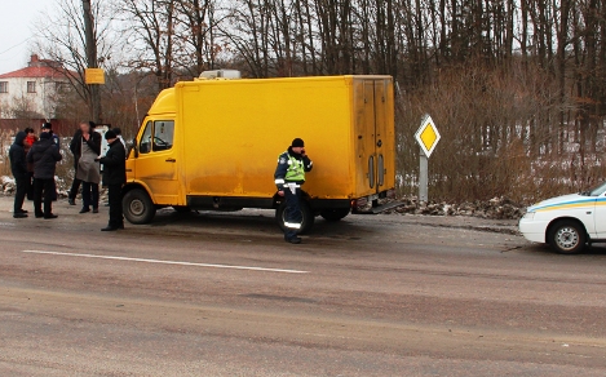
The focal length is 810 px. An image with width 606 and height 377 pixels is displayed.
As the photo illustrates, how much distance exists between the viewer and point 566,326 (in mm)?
7685

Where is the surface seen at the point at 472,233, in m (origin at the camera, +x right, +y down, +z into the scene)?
(3.25, 0.86, 15.42)

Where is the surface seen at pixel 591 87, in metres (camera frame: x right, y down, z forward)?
(15.66, -5.50, 42.87)

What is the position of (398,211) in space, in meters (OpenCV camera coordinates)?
(2.18, 0.52, 18.45)

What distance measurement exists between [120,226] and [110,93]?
95.5 ft

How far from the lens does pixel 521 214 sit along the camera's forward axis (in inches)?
687

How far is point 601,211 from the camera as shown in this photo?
1247 centimetres

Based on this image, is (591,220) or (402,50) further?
(402,50)

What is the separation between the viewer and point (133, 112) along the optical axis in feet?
101

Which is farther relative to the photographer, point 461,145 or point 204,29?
point 204,29

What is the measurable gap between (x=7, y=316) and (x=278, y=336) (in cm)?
294

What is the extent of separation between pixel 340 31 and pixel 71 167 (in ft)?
87.9

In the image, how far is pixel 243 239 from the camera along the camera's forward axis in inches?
589

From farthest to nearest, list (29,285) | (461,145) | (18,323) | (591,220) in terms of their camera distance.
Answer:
(461,145), (591,220), (29,285), (18,323)

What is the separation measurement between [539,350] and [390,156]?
31.8ft

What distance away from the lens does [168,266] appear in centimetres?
1175

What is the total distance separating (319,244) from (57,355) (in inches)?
294

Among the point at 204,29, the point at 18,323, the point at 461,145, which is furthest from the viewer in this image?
the point at 204,29

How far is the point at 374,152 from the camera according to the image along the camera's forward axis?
15.3 m

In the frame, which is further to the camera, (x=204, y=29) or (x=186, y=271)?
(x=204, y=29)

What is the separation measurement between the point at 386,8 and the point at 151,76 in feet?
45.9

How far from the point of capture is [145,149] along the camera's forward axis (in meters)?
16.5

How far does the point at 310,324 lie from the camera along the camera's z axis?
796 centimetres
